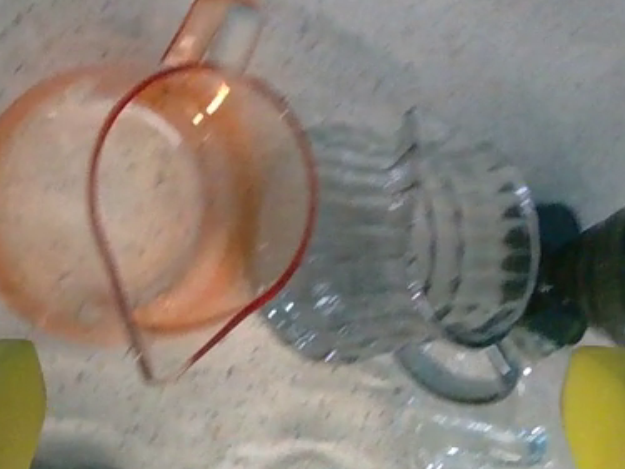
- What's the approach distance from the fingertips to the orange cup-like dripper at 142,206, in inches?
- 6.1 inches.
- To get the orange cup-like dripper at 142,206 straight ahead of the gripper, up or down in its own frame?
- Down.
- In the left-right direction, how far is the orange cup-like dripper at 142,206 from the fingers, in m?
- Left by 0.065 metres.
